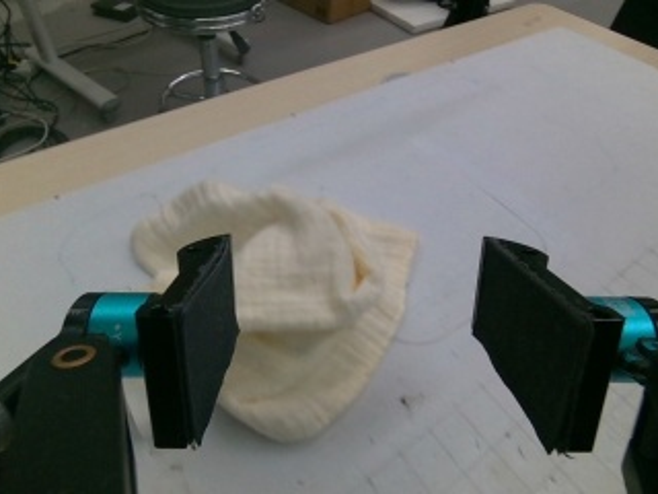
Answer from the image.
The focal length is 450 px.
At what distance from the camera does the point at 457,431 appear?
About 22.2 centimetres.

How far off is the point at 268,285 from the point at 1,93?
Roughly 148.7 centimetres.

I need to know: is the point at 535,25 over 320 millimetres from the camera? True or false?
true

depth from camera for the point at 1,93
I'd estimate 127.0 centimetres.

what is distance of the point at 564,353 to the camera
Roughly 7.5 centimetres from the viewpoint.

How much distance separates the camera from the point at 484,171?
Estimated at 36.3 centimetres.

